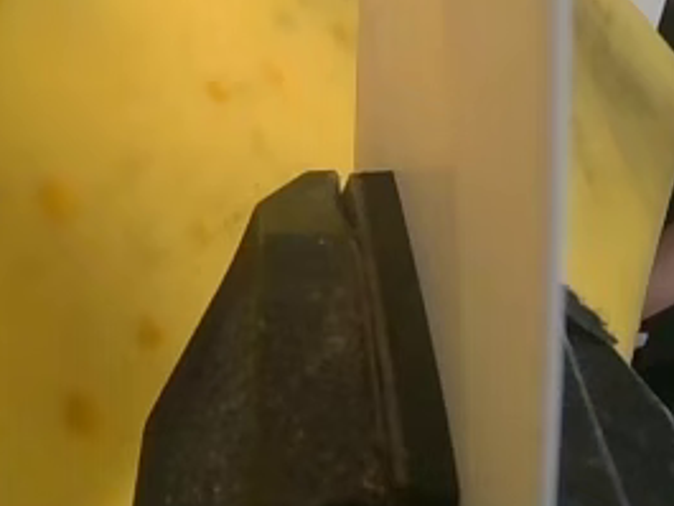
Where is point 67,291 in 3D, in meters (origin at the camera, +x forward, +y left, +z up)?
(0.141, 0.038, -0.005)

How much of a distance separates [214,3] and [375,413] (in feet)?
0.491

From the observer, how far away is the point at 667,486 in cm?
6.5

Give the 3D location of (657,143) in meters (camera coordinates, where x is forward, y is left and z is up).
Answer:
(0.399, -0.125, 0.044)

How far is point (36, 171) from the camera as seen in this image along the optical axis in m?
0.145

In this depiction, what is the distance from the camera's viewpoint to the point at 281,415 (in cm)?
6.3

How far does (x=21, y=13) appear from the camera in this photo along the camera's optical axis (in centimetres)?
15.4

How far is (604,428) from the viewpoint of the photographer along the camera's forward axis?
2.64 inches

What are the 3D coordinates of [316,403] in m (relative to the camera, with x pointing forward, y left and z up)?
(0.064, 0.001, -0.009)

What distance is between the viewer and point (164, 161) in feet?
0.549

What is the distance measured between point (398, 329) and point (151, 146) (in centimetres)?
10.7

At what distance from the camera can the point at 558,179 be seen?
0.168 ft

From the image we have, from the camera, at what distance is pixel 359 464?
6.1 cm

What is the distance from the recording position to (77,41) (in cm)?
16.2
